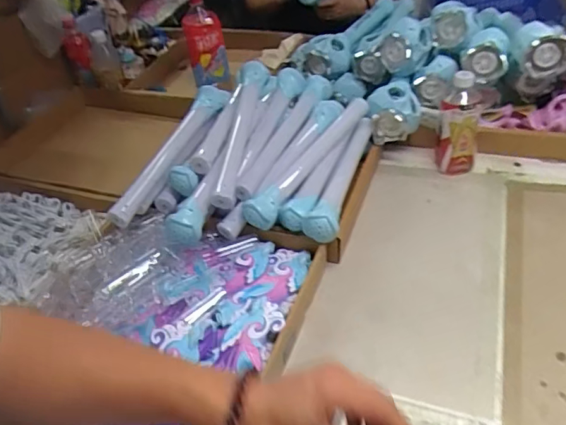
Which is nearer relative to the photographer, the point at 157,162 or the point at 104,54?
the point at 157,162

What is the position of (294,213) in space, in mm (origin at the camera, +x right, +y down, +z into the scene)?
(17, 1, 751)

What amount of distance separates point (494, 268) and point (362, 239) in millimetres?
213

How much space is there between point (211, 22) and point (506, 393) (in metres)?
0.953

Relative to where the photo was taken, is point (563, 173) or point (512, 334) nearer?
point (512, 334)

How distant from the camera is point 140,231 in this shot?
790 mm

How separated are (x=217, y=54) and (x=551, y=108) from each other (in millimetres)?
715

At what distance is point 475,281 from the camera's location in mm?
709

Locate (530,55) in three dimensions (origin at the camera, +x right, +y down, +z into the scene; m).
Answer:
(0.410, -0.258, 0.818)

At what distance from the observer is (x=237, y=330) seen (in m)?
0.648

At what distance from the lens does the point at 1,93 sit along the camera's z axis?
1.042 meters

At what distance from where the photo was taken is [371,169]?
92.0 cm

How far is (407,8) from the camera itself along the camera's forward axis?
1201mm

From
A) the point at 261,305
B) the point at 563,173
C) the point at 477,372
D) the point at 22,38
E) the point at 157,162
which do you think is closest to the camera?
the point at 477,372

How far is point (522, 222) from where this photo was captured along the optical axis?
795 mm

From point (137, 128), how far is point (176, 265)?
0.544 meters

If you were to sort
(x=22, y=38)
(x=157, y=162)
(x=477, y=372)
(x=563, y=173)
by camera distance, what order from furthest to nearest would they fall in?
(x=22, y=38) → (x=563, y=173) → (x=157, y=162) → (x=477, y=372)

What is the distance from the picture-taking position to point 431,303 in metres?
0.705

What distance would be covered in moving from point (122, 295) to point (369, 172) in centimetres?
48.3

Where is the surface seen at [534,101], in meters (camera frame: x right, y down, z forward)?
(0.475, -0.210, 0.936)

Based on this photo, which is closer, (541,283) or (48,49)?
(541,283)

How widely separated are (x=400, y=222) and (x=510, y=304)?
0.729 ft

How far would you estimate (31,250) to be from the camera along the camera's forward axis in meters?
0.772
